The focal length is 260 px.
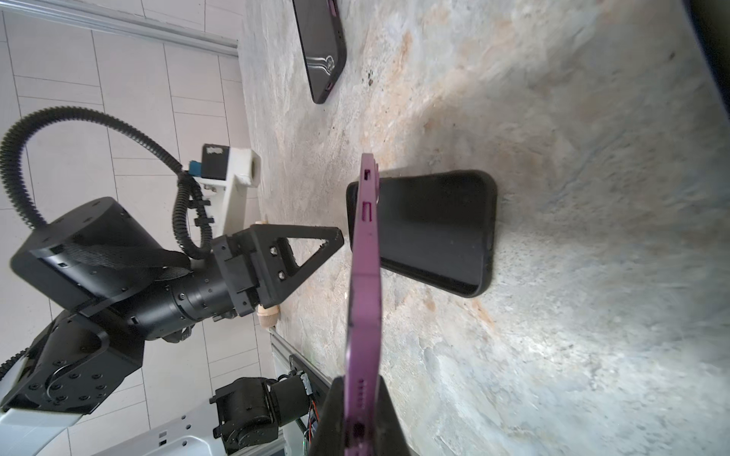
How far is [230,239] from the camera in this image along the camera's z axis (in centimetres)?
20.8

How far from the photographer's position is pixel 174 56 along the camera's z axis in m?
0.65

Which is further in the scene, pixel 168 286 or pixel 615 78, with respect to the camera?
pixel 168 286

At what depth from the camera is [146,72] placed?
24.23 inches

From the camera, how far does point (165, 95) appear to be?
634 mm

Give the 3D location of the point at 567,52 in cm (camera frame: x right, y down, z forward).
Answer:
(9.5, -8.0, 11.3)

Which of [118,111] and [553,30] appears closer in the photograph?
[553,30]

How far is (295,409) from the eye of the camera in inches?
16.40

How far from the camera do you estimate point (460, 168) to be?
0.16 metres

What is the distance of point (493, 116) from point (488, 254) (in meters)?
0.07

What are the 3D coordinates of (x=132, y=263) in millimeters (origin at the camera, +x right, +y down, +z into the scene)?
(-170, 12, 198)

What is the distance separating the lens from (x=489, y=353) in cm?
16.2

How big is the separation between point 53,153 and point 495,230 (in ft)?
2.70

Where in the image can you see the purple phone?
[364,276]

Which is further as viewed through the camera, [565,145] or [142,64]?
[142,64]

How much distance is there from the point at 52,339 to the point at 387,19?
13.92 inches

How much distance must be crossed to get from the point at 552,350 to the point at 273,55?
1.737 feet

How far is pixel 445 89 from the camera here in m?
0.17
